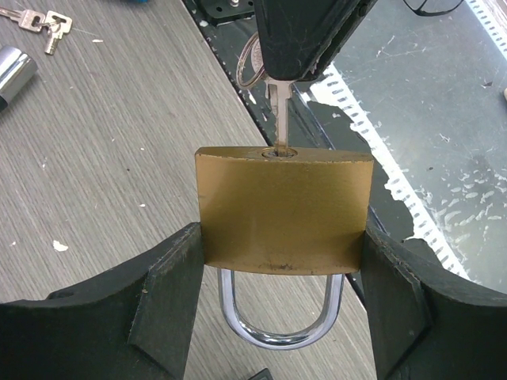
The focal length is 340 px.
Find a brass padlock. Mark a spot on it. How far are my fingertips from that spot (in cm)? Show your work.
Where the fingertips would meet: at (279, 233), depth ≈ 14.9 cm
Brass padlock: at (283, 203), depth ≈ 12.7 cm
Ahead = object depth − fingertip depth = 12.7 − 14.9 = -2.2 cm
Right of the fingertips ≈ 0.2 cm
Down from the fingertips ≈ -1.4 cm
Straight-line distance = √(ahead² + right² + down²) = √((-2.2)² + 0.2² + (-1.4)²) = 2.6 cm
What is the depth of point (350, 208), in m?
0.130
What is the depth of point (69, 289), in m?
0.080
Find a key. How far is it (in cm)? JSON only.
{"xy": [28, 17], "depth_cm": 28.4}
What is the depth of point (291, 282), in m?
0.299
